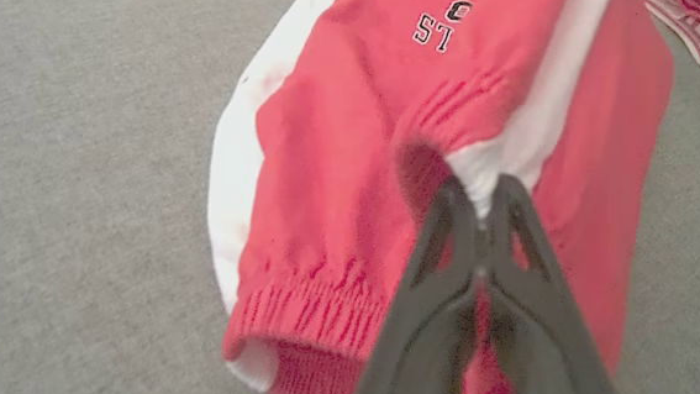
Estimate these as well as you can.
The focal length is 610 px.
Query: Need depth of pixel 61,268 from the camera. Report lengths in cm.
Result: 22.2 cm
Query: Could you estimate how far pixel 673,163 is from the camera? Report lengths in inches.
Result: 11.3 in
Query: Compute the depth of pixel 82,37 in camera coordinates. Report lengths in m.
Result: 0.302 m
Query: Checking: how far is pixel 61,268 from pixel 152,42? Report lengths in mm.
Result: 126 mm
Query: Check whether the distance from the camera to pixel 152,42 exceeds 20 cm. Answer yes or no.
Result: Yes
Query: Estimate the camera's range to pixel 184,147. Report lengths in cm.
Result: 25.9 cm
